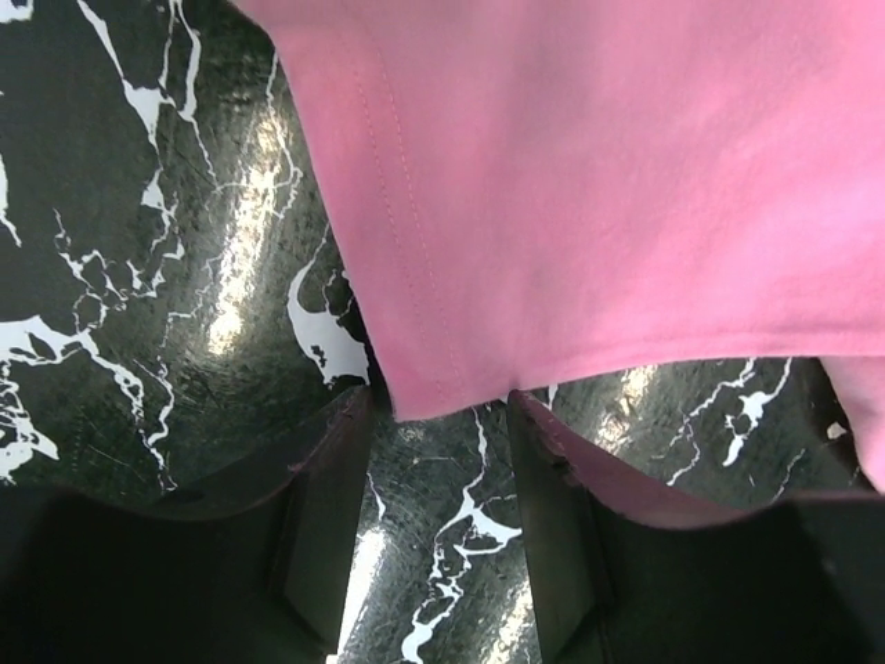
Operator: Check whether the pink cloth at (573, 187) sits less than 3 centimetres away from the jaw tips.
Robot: no
